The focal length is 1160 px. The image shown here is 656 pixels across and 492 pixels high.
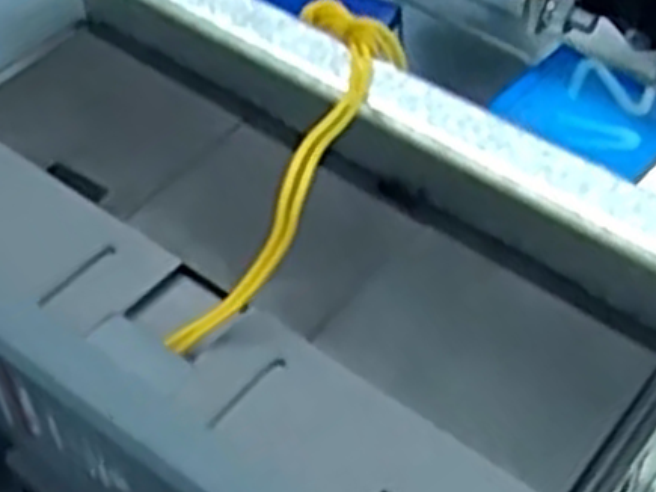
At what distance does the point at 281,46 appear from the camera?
24.5 cm

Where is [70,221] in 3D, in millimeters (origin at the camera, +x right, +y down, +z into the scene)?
(-51, -5, 233)

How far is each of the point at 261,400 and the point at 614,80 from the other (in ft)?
0.77

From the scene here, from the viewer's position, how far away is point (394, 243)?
0.23 meters

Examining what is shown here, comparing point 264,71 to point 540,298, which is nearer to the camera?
point 540,298

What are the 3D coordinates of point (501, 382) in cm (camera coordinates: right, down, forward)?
(3.1, 2.5, 20.8)

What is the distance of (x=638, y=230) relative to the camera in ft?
0.68

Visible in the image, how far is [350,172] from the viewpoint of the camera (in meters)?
0.24

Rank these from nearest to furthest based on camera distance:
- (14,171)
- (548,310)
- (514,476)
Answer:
(514,476) → (548,310) → (14,171)

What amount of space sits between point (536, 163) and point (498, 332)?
33 mm

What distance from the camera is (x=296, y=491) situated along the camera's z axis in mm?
194

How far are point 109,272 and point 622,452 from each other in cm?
10.2

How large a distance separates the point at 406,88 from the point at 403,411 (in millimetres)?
68

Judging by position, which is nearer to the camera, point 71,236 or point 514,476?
point 514,476

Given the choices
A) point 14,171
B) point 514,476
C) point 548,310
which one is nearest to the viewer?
point 514,476

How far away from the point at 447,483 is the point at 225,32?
0.359 ft

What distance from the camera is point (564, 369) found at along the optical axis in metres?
0.21

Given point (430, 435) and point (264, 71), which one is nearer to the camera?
point (430, 435)

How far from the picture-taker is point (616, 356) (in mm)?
210

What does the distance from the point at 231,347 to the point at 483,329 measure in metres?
0.05

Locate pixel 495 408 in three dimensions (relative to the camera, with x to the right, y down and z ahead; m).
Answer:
(0.030, 0.029, 0.204)

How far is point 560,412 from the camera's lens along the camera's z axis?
0.20 metres

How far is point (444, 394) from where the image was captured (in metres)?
0.21
